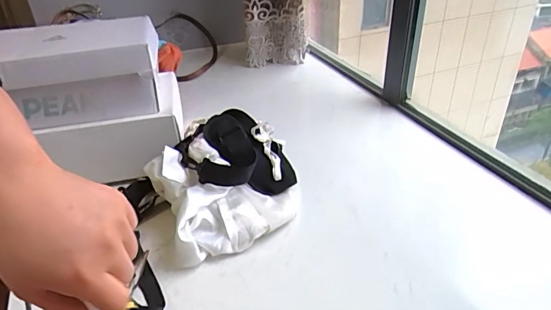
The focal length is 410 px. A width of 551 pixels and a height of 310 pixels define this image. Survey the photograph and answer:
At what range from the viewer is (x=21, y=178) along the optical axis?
24.0cm

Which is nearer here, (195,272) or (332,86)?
(195,272)

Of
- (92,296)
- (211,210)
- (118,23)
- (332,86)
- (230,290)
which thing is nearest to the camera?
(92,296)

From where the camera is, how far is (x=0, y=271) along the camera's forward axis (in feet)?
0.781

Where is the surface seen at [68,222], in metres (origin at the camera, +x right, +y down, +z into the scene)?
(-0.122, 0.040, 0.243)

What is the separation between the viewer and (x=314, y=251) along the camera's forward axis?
0.666 meters

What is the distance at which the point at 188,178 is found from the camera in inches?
27.20

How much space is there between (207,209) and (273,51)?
87.3 cm

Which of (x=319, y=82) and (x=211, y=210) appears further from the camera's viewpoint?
(x=319, y=82)

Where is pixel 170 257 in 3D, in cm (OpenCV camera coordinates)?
(-16.7, 16.2, 65.3)

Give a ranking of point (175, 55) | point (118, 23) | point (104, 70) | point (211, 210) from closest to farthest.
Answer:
1. point (211, 210)
2. point (104, 70)
3. point (118, 23)
4. point (175, 55)

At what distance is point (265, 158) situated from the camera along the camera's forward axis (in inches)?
29.28

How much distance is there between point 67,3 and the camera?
4.103 feet

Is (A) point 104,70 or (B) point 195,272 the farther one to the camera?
(A) point 104,70

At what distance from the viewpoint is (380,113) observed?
3.570 ft

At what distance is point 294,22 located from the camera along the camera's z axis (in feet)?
4.425

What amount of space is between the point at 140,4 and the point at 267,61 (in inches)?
22.84

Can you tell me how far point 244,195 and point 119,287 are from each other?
1.454 feet

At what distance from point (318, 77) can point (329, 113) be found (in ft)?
0.877

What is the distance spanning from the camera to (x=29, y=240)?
0.230m

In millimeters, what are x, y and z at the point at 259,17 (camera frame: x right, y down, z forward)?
(-53, -446, 1342)

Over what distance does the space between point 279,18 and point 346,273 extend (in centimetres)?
96.7

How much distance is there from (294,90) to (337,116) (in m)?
0.218
